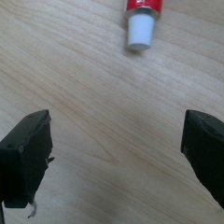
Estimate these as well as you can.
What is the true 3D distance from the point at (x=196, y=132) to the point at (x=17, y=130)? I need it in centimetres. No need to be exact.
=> 7 cm
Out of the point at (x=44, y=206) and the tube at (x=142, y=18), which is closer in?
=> the tube at (x=142, y=18)
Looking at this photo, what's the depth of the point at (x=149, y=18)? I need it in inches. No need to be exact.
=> 4 in
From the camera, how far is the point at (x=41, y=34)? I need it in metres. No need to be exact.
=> 0.13 m
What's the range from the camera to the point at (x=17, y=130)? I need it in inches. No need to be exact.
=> 3 in
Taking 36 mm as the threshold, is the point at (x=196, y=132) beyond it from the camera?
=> yes
